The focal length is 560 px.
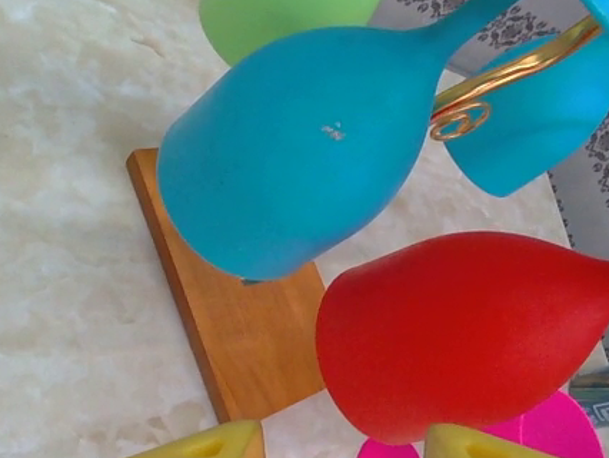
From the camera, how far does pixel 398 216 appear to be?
22.95 inches

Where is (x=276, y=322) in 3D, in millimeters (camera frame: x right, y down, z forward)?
(-20, 71, 425)

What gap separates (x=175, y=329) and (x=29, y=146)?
0.16m

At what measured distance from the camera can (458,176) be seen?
26.62 inches

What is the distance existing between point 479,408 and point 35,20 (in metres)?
0.42

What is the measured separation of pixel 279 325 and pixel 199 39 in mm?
276

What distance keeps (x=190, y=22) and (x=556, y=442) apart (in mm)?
459

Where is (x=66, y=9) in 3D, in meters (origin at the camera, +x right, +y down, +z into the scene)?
(-0.187, -0.173, 0.457)

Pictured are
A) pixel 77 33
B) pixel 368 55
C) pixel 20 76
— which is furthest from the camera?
pixel 77 33

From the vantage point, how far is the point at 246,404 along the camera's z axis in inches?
15.18

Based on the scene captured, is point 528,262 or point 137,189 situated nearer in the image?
point 528,262

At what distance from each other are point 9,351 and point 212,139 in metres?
0.22

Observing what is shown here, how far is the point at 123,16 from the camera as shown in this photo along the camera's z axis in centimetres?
48.6

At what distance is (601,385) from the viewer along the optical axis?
1.985ft

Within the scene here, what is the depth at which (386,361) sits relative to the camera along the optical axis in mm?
209

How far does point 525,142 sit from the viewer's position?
0.33 meters

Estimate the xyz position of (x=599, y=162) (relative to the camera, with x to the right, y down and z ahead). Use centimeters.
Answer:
(44.6, -10.1, 82.1)

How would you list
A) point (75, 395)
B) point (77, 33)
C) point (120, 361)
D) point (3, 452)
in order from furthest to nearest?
point (77, 33)
point (120, 361)
point (75, 395)
point (3, 452)

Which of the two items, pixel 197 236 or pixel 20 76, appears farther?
pixel 20 76

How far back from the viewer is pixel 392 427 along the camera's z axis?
8.70 inches

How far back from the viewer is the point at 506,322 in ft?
0.60

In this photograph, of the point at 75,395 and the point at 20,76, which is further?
the point at 20,76

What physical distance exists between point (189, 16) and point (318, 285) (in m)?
0.28
